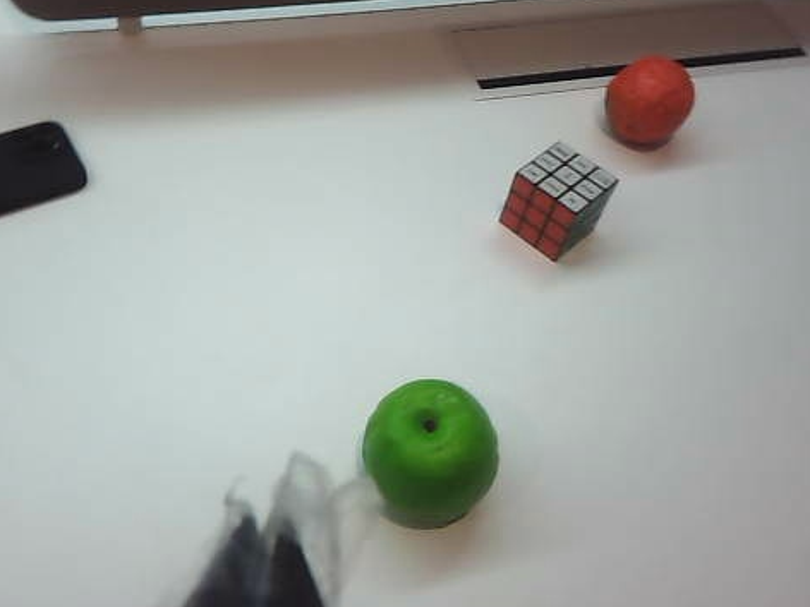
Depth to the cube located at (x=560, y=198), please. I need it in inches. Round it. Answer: Approximately 23 in.
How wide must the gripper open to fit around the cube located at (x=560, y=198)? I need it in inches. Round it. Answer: Approximately 3 in.
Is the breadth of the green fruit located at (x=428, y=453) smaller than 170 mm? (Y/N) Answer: Y.
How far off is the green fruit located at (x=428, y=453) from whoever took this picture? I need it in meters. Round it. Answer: Approximately 0.43 m.
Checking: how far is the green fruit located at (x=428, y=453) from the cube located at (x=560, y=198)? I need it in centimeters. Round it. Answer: Approximately 24 cm.
